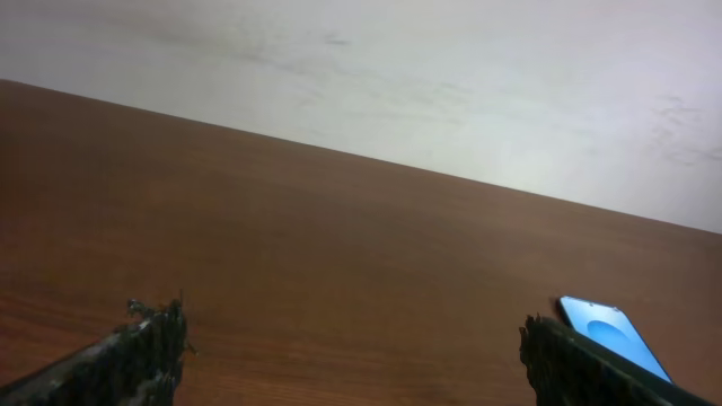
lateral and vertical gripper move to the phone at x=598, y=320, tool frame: Right 0.251 meters, then down 0.208 meters.
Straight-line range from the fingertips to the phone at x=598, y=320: 0.393 meters.
